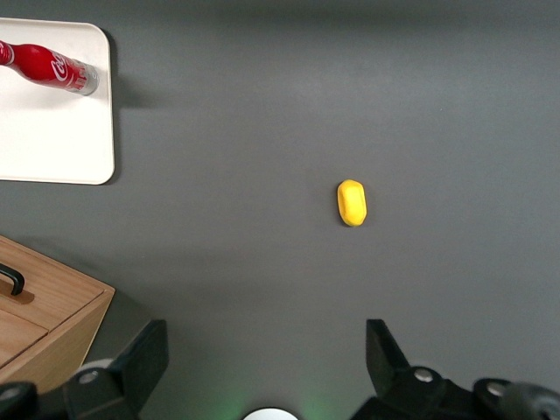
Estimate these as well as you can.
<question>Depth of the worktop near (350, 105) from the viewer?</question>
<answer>58.7 cm</answer>
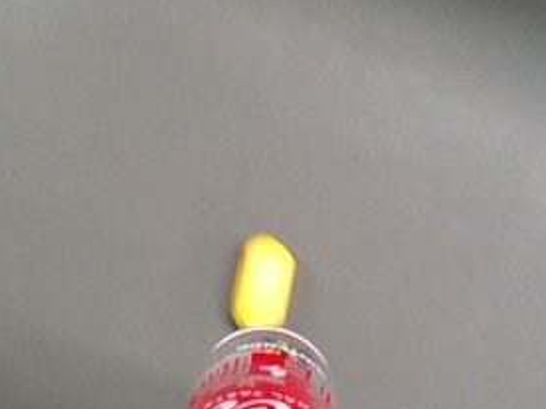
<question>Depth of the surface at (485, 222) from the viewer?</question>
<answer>67.0 cm</answer>
